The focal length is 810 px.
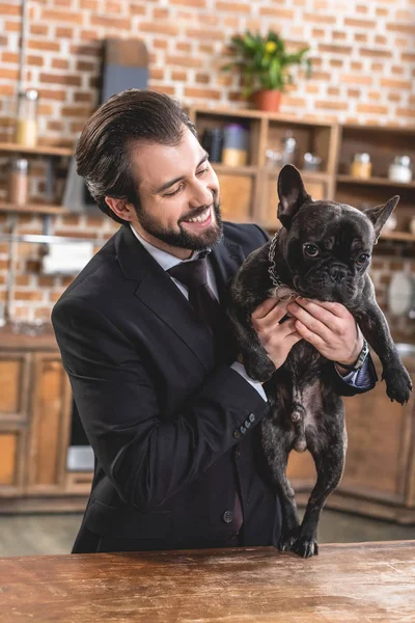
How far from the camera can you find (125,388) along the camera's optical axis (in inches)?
67.1

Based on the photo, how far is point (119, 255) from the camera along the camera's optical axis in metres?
1.85

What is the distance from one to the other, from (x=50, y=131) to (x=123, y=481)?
3.59 m

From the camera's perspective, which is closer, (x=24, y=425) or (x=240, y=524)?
(x=240, y=524)

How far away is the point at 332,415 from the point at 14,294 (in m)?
3.41

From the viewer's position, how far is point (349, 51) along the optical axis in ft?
17.3

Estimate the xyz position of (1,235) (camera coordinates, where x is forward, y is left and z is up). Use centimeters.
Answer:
(487, 123, 46)

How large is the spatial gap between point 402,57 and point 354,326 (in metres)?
4.11

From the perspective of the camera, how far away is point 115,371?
1713 millimetres

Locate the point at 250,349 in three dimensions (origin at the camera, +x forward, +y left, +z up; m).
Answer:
(1.73, -0.09, -0.08)

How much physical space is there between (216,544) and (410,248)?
12.9 ft

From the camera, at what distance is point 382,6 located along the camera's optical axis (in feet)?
17.3

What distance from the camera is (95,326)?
1.73m

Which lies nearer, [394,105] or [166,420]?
[166,420]

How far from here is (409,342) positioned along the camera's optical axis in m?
5.28

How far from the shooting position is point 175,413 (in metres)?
1.81

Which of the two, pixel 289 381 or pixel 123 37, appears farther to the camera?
pixel 123 37

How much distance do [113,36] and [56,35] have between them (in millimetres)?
340

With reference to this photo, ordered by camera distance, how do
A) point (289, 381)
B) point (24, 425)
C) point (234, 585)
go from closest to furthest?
point (234, 585) < point (289, 381) < point (24, 425)

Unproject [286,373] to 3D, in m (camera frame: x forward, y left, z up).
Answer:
(1.88, -0.18, -0.14)

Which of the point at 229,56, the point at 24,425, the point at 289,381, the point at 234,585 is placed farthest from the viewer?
the point at 229,56

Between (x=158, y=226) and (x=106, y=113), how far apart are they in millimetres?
267

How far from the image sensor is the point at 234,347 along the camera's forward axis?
1.84m
